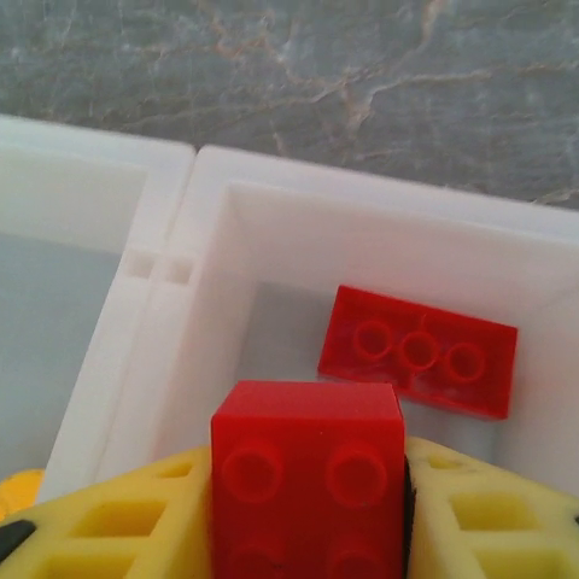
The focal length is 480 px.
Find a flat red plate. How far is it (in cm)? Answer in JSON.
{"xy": [417, 352], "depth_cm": 16.1}
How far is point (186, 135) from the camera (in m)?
0.218
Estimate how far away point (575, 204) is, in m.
0.205
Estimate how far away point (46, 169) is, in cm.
13.2
